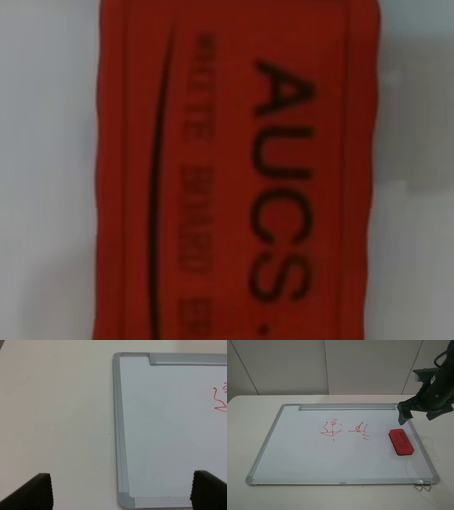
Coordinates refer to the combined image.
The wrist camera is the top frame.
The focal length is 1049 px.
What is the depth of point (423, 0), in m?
0.236
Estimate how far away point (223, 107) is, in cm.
21.9
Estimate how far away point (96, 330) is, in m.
0.224
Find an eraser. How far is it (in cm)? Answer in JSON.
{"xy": [234, 209], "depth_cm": 22.1}
